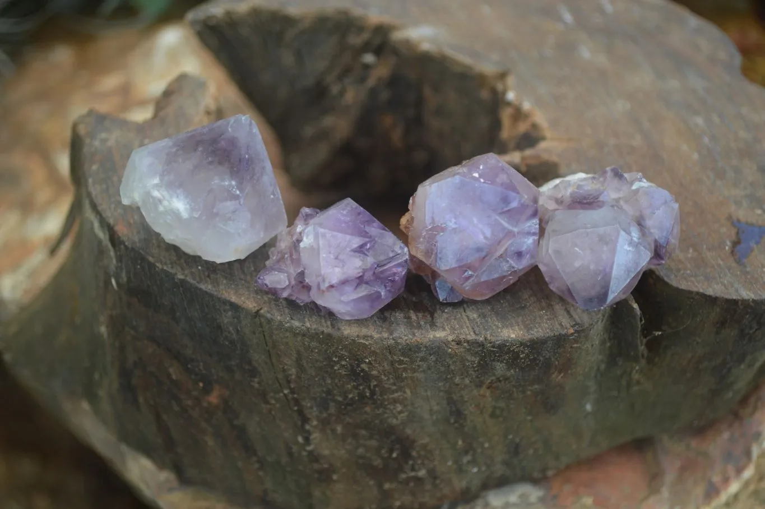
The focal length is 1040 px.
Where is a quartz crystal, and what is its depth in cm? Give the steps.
Pixel: (208, 190)
Edge pixels: (125, 169), (283, 209)
Apparent span = √((283 − 125)² + (209 − 169)²) = 163 px
Actual span ≈ 4.7 cm
Depth = focal length × actual span / apparent span = 1040 × 4.7 / 163 = 30.0 cm
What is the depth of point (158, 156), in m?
0.301
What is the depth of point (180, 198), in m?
0.296
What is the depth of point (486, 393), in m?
0.315
